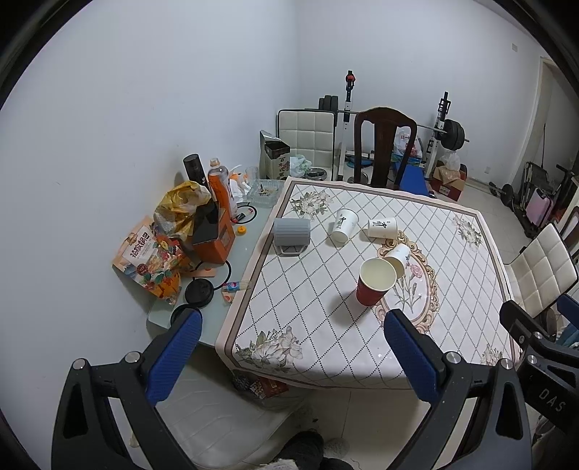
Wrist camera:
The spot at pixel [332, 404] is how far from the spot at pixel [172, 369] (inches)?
about 45.5 in

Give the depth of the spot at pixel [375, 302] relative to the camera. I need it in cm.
about 51.7 cm

